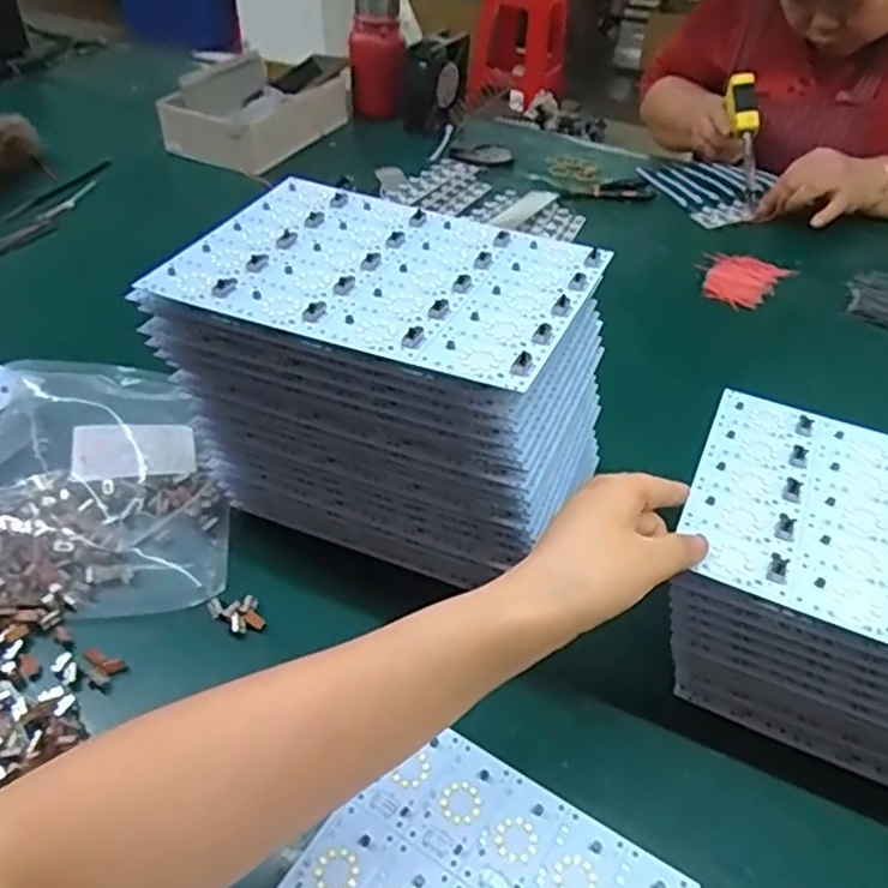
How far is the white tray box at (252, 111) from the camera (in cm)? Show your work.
Edge pixels: (162, 97), (337, 129)
Actual span: about 24.9 cm
Span in pixels = sqrt((337 - 162)^2 + (129 - 97)^2) = 178 px
Focal length: about 730 px
Depth = focal length * actual span / span in pixels = 730 * 24.9 / 178 = 102.1 cm
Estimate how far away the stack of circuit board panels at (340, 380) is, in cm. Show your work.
Edge pixels: (127, 297), (599, 408)
Actual span: about 32.8 cm
Span in pixels = sqrt((599 - 127)^2 + (408 - 297)^2) = 485 px
Depth = focal length * actual span / span in pixels = 730 * 32.8 / 485 = 49.4 cm
